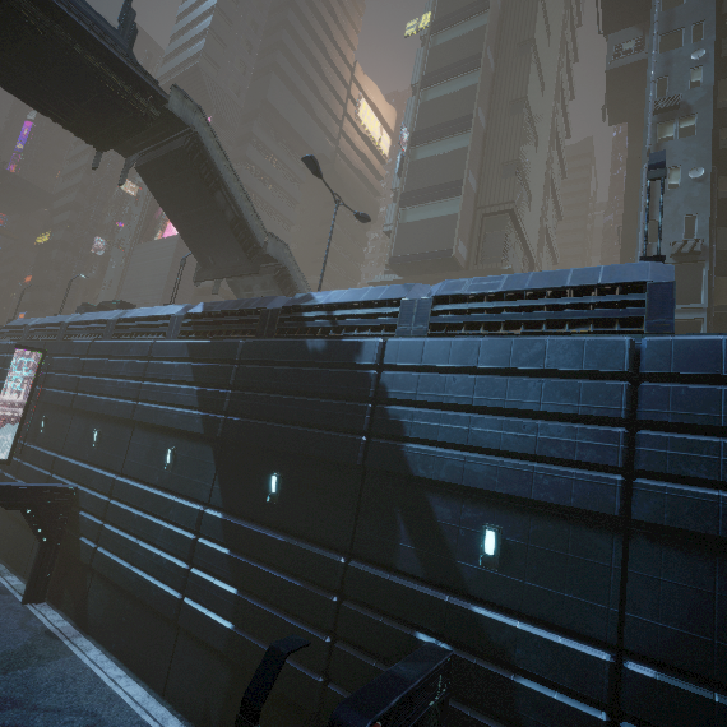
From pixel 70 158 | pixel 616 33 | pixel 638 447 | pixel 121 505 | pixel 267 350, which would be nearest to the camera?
pixel 638 447

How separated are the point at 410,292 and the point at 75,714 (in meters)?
15.6

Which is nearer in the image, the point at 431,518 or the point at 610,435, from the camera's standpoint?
the point at 610,435

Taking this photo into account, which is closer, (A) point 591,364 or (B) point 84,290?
(A) point 591,364

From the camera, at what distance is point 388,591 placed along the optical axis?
9.45 metres

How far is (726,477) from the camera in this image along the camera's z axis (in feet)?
22.6

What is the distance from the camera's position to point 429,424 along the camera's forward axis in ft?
33.2

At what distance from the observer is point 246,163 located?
46417 millimetres

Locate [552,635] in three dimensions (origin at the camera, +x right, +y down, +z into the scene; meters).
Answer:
(3.63, 5.23, 7.58)

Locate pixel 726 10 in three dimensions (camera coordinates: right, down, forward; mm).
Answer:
(21116, -20441, 24489)

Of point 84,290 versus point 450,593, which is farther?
point 84,290

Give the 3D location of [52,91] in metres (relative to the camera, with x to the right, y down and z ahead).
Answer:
(-12.05, -10.53, 16.39)

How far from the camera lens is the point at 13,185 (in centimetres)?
6094

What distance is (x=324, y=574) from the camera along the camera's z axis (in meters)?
10.5

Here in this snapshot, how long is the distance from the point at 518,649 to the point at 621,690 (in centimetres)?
172

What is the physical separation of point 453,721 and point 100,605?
47.2 feet

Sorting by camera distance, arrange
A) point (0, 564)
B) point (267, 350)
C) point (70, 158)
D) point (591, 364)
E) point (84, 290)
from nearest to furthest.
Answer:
point (591, 364)
point (267, 350)
point (0, 564)
point (84, 290)
point (70, 158)

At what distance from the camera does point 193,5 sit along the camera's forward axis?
49.8 meters

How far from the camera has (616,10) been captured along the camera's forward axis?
2978 centimetres

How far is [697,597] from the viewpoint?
6792 mm

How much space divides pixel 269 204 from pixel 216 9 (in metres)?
20.6

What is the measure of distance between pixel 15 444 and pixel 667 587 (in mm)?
29148

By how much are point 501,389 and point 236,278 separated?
64.6 feet
